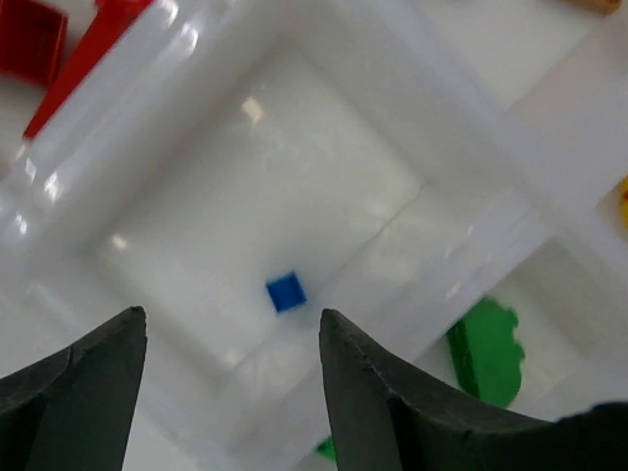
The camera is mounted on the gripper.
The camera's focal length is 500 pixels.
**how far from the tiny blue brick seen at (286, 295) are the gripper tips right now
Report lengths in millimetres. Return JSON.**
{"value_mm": 90}

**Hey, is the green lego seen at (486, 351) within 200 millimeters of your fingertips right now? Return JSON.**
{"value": true}

